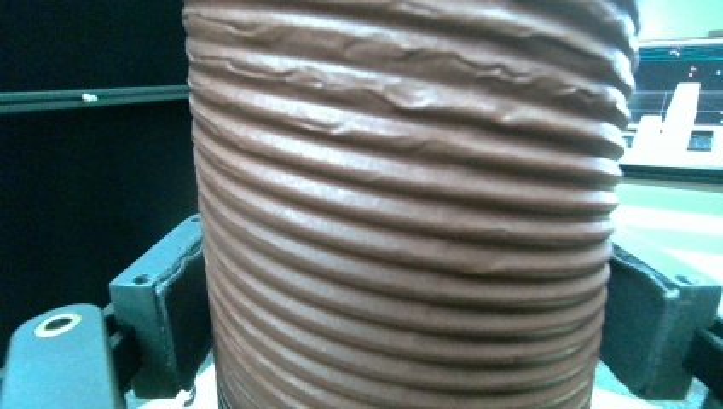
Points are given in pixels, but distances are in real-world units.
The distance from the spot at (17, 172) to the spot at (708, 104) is 2.22 meters.
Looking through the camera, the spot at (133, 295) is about 0.06 meters away.
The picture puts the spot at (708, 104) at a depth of 1.44 meters.
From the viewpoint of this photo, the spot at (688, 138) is 1.29 meters away.
